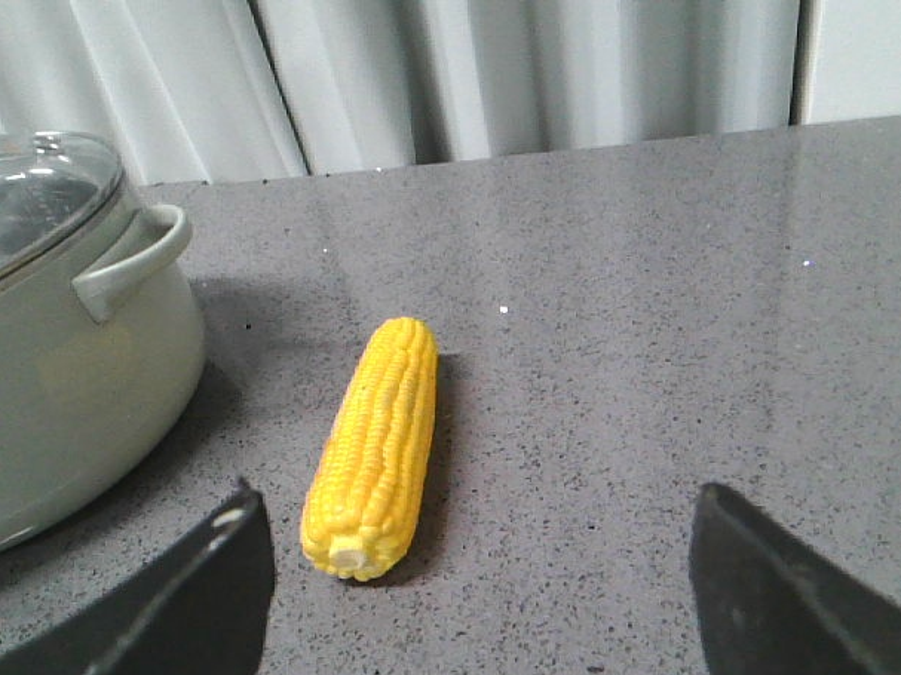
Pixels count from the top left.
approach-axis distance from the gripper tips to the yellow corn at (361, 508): 15.6 centimetres
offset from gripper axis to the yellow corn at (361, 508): left by 4.6 centimetres; down by 9.7 centimetres
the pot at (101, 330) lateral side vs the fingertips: left
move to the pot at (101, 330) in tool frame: left by 17.9 centimetres; down by 4.8 centimetres; forward by 23.7 centimetres
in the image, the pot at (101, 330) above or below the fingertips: above
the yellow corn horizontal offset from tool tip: left by 4.6 centimetres
